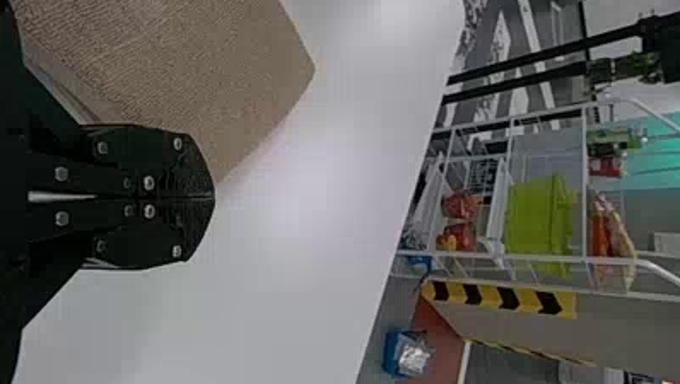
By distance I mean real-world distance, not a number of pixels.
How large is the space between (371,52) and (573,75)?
2.005 meters

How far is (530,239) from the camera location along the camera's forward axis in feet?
4.312

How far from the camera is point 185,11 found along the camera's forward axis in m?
0.260

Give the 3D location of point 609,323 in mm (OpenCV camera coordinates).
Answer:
(1250, 612, 1709)

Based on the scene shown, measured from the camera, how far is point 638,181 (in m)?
1.890

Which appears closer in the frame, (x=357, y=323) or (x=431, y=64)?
(x=357, y=323)

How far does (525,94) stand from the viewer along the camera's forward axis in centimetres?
485.2

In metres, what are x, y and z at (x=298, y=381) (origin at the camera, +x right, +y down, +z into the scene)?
(-0.041, 0.184, 0.357)

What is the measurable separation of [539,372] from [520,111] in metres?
3.076

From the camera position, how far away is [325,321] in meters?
0.391

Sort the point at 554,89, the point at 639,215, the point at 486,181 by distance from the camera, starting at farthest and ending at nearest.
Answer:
the point at 554,89
the point at 486,181
the point at 639,215

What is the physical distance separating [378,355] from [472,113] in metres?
2.165

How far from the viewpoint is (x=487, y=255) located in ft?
4.420

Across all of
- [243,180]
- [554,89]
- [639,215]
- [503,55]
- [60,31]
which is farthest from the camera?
[554,89]

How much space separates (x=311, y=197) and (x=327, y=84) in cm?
13.4

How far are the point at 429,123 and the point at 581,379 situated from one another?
651.1cm

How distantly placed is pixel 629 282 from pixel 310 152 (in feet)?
4.274

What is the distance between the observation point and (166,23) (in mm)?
250

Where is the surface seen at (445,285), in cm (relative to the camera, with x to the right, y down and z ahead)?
(61.5, 55.1, 217.1)

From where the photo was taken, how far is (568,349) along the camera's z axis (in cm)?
212.1

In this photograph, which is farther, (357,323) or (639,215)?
(639,215)

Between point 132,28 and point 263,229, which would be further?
point 263,229

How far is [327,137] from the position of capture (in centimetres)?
41.9
